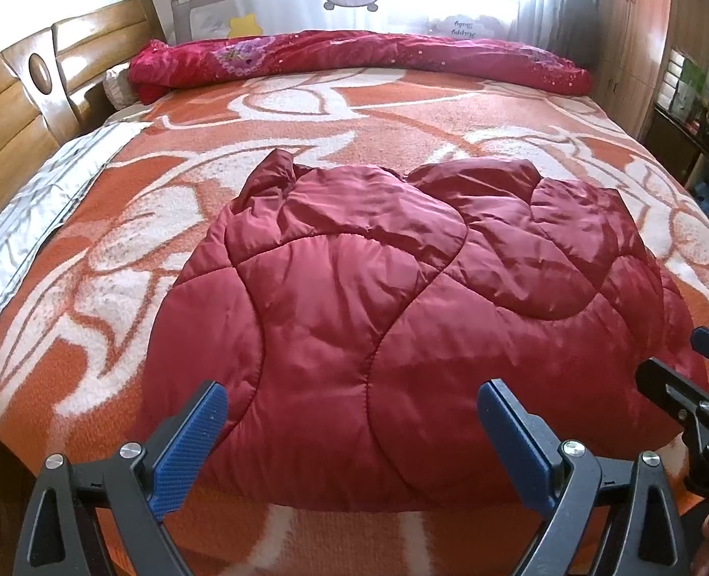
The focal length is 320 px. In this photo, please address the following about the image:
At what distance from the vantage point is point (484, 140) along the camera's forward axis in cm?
52.6

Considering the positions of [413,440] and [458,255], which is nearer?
[413,440]

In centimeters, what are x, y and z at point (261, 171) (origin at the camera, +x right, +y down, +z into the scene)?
(-9.0, -11.3, 28.4)

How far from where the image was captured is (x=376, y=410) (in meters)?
0.15

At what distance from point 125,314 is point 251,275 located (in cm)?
21.9

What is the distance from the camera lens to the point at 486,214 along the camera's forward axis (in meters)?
0.23

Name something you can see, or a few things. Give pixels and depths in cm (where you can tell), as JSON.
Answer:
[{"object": "rolled red duvet", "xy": [357, 55], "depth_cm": 83.4}, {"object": "grey pillow", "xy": [28, 213]}, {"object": "dark red quilted padded jacket", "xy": [408, 311], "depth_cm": 17.7}]

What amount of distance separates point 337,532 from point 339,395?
0.13 meters

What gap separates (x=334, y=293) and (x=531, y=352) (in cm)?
11.9

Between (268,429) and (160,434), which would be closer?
(160,434)

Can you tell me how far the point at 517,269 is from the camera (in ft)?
0.61

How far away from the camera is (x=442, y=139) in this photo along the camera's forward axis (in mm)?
521

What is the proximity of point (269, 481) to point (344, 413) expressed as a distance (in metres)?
0.06

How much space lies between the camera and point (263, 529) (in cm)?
18.4

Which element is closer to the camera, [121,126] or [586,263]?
[586,263]

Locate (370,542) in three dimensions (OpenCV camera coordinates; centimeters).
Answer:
(1.3, 19.0, 18.0)

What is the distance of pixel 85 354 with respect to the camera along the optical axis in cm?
26.1

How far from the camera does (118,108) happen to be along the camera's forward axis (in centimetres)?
84.1
